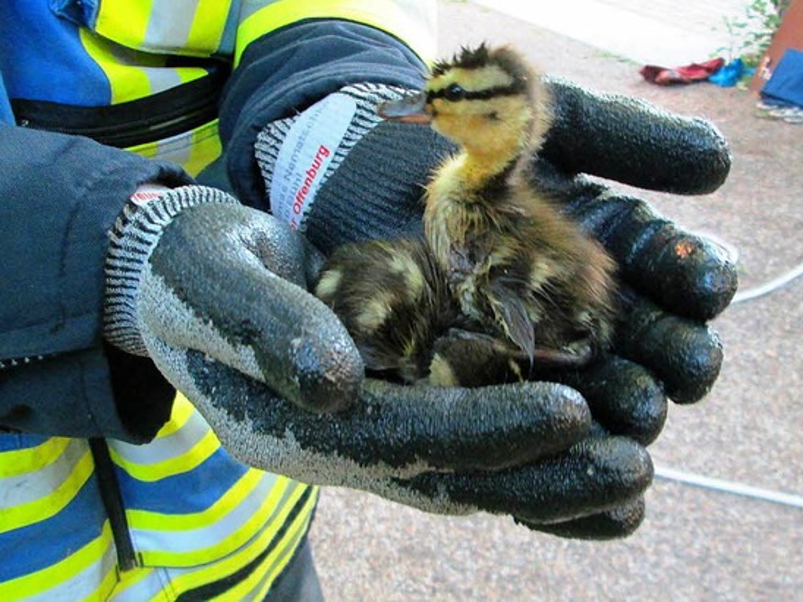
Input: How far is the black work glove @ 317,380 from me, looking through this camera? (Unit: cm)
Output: around 54.7 cm
